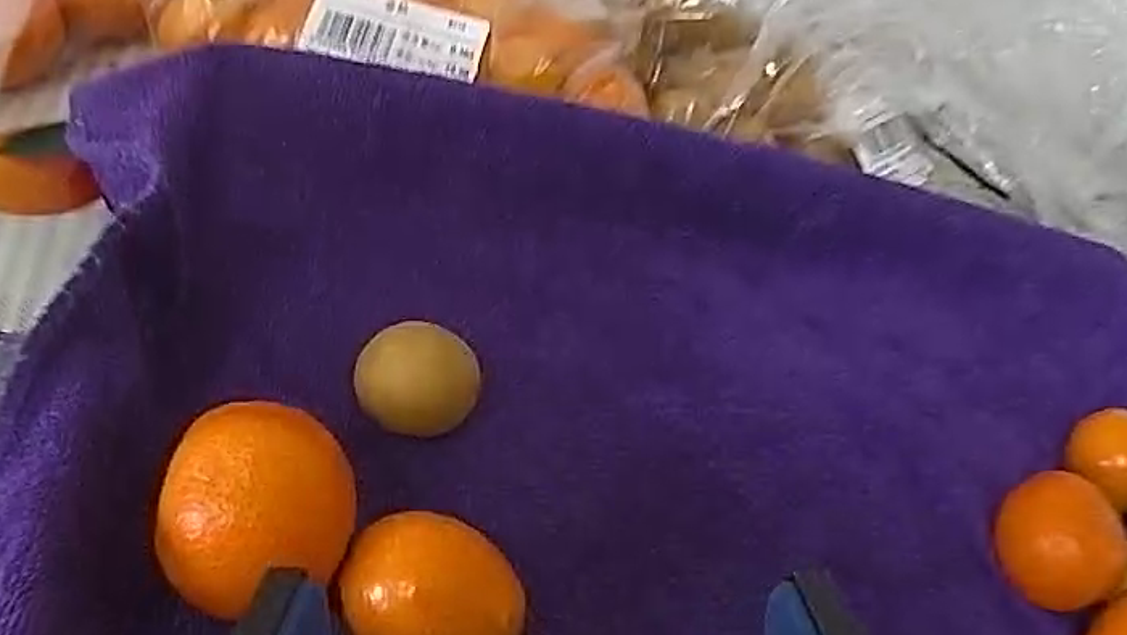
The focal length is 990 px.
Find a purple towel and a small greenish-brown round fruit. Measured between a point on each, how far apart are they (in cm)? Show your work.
Purple towel: pixel (746, 365), depth ≈ 27.6 cm
Small greenish-brown round fruit: pixel (416, 373), depth ≈ 21.7 cm
Difference across the image ≈ 8.5 cm
Depth difference = 27.6 - 21.7 = 5.9 cm
Total distance = sqrt(difference across the image^2 + depth difference^2) = sqrt(8.5^2 + 5.9^2) = 10.3 cm
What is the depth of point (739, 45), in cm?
33.6
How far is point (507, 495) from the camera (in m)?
0.23
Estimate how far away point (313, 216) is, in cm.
25.7
